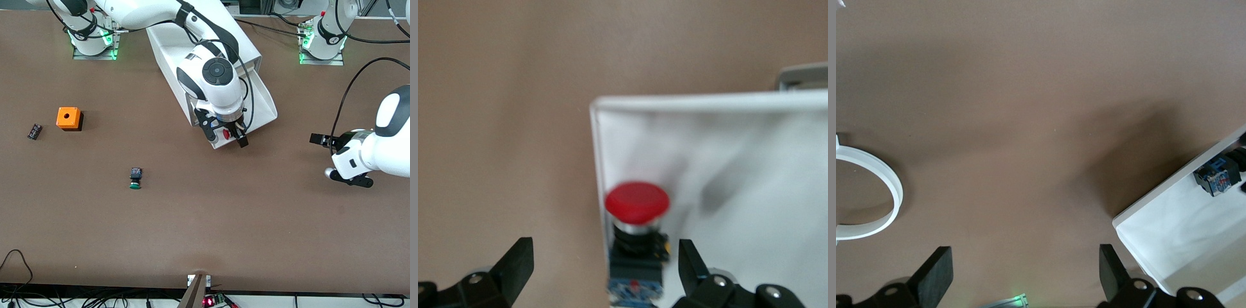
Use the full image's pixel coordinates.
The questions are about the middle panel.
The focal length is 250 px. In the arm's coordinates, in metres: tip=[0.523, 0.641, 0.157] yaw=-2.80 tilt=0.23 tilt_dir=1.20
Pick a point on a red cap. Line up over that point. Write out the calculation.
Red cap: at (637, 203)
Where the gripper would land: (613, 227)
Gap right in the picture ≈ 0.017 m
Gap up in the picture ≈ 0.018 m
Picture right, in the arm's axes = (cos(yaw), sin(yaw)) = (cos(-2.80), sin(-2.80)) = (-0.942, -0.335)
Picture up, in the arm's axes = (-sin(yaw), cos(yaw)) = (0.335, -0.942)
Move = gap right × picture right + gap up × picture up = 0.017 × (-0.942, -0.335) + 0.018 × (0.335, -0.942) = (-0.010, -0.023) m
Goal = tip + move = (0.523, 0.641) + (-0.010, -0.023) = (0.513, 0.618) m
Distance to move = √((-0.010)² + (-0.023)²) = 0.025 m
Already lined up (within 0.02 m)? 0.025 ≥ 0.02, so no
